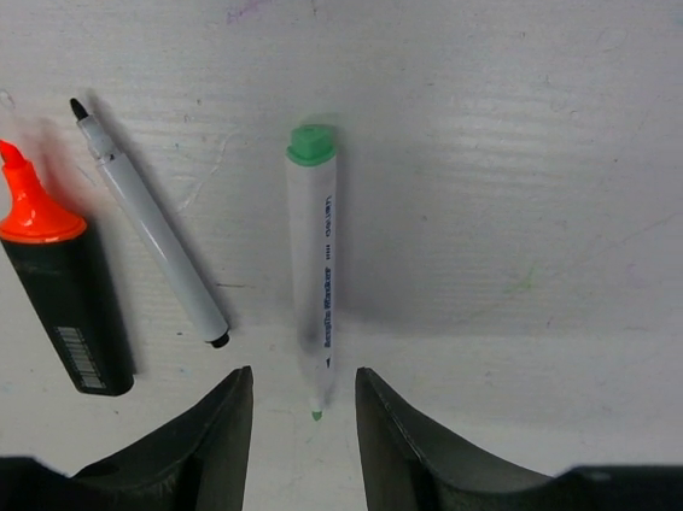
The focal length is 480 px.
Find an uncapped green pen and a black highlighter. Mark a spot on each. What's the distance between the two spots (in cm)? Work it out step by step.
Uncapped green pen: pixel (311, 260), depth ~ 14.3 cm
Black highlighter: pixel (60, 291), depth ~ 14.9 cm
Gap in the image plane ~ 8.0 cm
Depth gap = 14.9 - 14.3 = 0.6 cm
Total distance = sqrt(gap in the image plane**2 + depth gap**2) = sqrt(8.0**2 + 0.6**2) = 8.0 cm
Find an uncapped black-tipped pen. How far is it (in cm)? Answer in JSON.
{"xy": [146, 236], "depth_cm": 14.3}
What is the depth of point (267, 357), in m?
0.176
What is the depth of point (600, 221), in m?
0.131
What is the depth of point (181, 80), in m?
0.122
